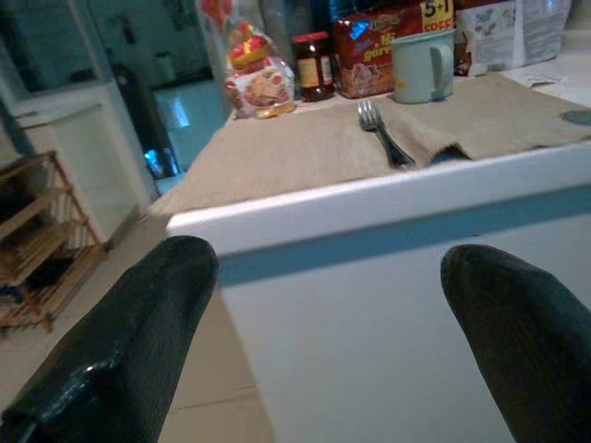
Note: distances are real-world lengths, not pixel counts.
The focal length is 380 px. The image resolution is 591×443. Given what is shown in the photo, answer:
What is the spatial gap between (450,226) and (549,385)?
0.288m

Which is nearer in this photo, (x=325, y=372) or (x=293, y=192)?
(x=293, y=192)

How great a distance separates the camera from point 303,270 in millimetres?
351

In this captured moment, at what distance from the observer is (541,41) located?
574mm

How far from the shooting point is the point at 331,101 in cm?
64.9

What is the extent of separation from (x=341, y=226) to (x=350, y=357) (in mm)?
173

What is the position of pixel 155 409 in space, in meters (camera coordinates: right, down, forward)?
(-0.027, 0.035, 0.071)

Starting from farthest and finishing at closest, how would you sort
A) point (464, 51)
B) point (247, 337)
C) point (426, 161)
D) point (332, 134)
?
point (464, 51), point (332, 134), point (247, 337), point (426, 161)

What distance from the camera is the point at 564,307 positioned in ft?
0.214

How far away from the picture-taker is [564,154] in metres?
0.291

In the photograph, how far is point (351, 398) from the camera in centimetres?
43.8

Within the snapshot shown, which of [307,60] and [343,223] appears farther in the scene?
[307,60]

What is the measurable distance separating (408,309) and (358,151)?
165 millimetres

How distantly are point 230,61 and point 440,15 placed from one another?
32.6 cm

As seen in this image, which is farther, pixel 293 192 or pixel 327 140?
pixel 327 140

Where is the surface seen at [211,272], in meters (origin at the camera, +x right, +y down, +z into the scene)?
(-0.023, 0.013, 0.100)

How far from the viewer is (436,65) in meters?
0.469

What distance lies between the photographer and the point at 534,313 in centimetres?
6.7

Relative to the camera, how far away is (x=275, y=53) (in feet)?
1.989

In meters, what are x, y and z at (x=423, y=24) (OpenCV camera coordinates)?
(0.187, -0.302, 0.571)

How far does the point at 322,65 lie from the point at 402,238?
1.365ft

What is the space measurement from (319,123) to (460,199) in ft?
0.837

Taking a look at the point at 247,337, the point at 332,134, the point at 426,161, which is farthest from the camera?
the point at 332,134
